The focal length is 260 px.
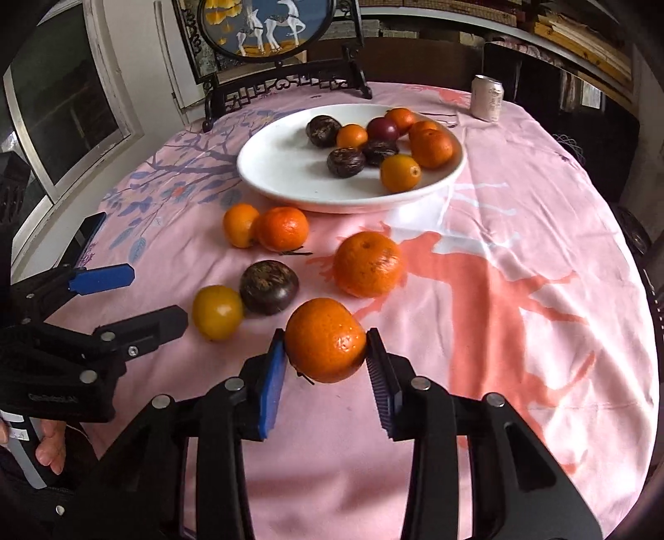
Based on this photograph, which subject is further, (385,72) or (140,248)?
(385,72)

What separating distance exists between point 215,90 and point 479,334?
26.43 inches

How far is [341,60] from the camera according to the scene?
0.44 metres

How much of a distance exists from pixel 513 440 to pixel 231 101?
0.71m

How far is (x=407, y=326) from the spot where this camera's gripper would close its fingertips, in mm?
55

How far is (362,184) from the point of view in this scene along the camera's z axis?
23.9 centimetres

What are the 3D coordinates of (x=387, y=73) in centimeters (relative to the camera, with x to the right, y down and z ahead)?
(27.3, -91.6, 90.0)

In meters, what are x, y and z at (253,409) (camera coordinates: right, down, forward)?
(-0.023, 0.042, 0.067)

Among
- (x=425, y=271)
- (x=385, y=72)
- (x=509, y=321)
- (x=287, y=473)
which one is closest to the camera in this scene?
(x=287, y=473)

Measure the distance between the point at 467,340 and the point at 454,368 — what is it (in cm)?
2.0

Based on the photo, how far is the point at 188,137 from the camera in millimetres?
472

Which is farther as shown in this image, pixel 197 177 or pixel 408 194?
pixel 197 177

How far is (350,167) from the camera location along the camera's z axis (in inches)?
9.30

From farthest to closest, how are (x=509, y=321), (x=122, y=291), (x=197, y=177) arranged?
(x=197, y=177) → (x=122, y=291) → (x=509, y=321)

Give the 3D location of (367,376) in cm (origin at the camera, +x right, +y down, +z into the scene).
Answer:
(2.2, 6.1, 13.8)

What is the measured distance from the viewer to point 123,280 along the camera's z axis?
159 mm

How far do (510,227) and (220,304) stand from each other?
246 millimetres

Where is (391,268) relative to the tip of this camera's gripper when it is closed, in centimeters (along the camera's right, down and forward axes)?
(3.6, -3.8, 2.1)

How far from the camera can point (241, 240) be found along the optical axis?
19.8cm

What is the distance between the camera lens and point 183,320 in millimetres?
117

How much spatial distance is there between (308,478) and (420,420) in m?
0.09

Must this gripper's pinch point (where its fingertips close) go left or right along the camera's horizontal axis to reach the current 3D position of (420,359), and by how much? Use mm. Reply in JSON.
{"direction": "right", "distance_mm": 54}

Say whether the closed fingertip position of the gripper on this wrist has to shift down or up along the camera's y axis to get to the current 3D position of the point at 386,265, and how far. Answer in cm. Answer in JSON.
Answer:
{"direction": "up", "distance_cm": 4.0}

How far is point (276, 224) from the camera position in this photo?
181mm

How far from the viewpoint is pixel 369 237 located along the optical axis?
160mm

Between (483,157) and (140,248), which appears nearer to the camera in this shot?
(140,248)

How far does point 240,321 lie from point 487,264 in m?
0.18
